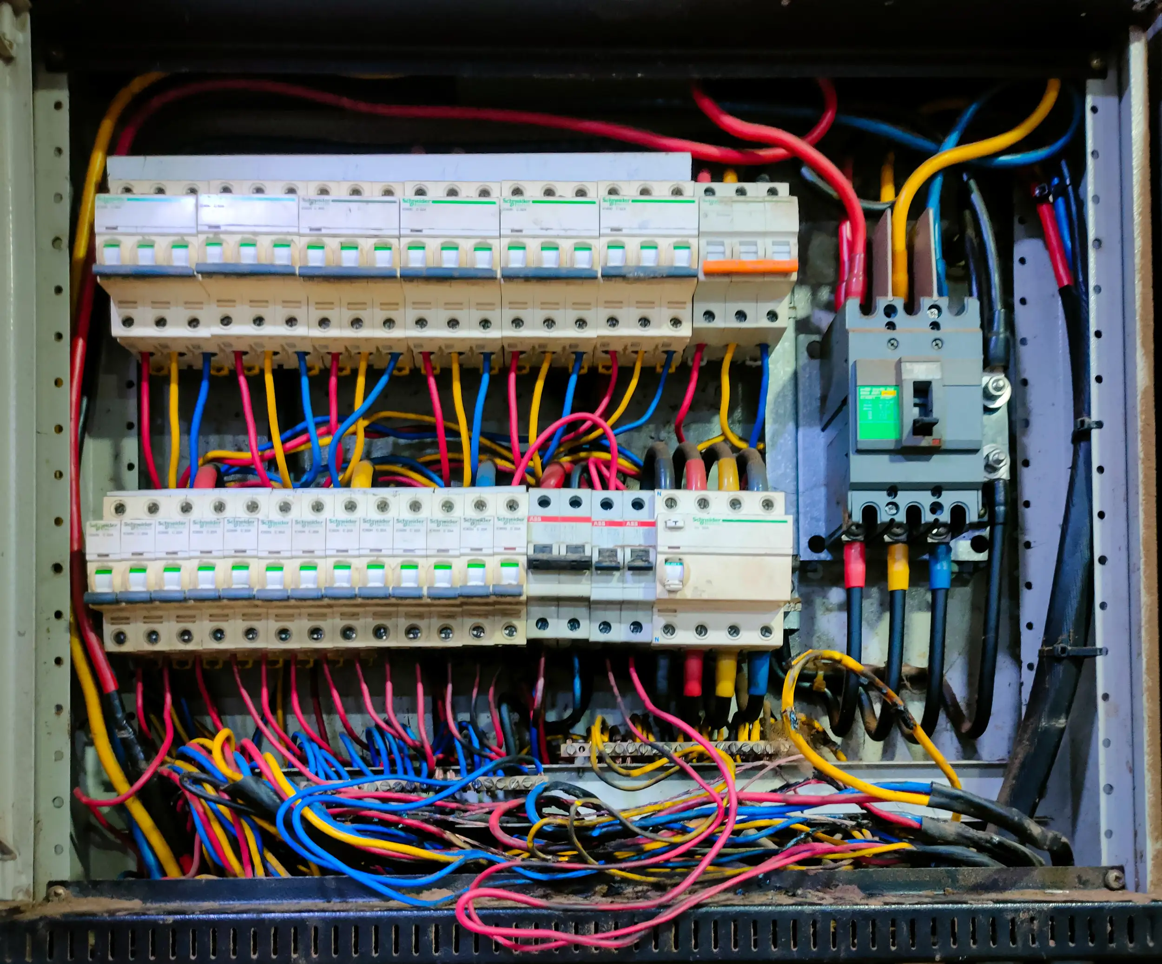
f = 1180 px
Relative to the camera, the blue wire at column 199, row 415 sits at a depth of 64.3 cm.
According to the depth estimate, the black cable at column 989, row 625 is 64.7 cm from the camera.
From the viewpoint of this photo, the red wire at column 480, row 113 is 64.8 cm away.
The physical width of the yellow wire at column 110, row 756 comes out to 0.8 cm.
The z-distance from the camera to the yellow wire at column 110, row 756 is 61.1 cm.
